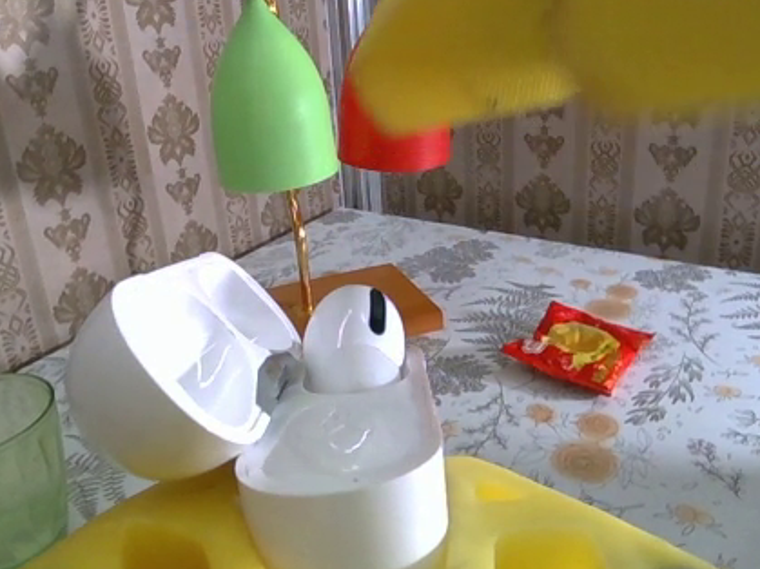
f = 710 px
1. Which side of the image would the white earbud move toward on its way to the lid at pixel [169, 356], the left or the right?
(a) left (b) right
a
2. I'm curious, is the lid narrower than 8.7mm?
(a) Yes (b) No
b
